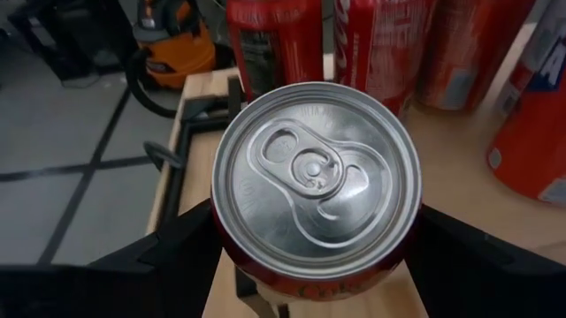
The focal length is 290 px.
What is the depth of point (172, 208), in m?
0.384
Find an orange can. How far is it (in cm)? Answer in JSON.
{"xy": [527, 148], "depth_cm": 16.9}
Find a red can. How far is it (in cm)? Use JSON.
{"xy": [380, 26], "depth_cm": 17.2}
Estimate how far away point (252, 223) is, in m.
0.079
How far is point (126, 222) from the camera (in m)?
1.396
